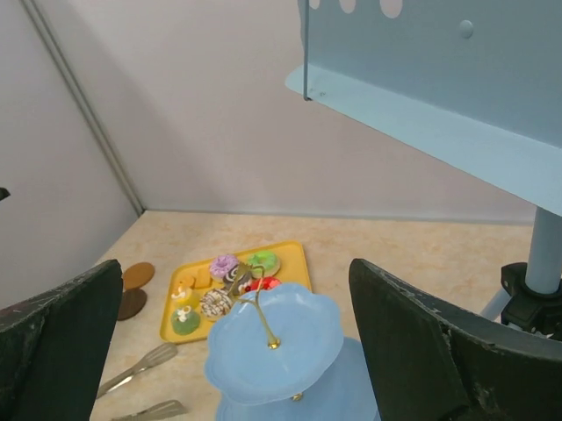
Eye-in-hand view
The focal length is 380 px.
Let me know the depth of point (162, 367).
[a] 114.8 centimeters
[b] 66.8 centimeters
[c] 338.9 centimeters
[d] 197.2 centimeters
b
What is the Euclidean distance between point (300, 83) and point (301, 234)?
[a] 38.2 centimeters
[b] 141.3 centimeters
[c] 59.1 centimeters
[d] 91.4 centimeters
c
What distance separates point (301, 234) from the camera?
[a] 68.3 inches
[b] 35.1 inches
b
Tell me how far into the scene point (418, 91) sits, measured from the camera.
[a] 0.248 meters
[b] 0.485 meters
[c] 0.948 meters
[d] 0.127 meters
a
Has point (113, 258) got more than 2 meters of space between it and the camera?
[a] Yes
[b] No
b
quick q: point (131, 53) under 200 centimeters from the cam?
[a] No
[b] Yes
b
